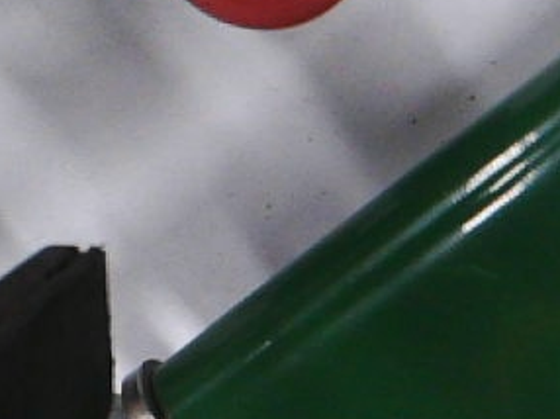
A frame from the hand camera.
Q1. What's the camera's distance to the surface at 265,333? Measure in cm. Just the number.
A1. 19

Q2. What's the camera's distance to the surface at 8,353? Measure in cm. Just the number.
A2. 9

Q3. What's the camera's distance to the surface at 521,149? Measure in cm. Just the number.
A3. 18

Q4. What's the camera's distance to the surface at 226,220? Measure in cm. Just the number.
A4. 25

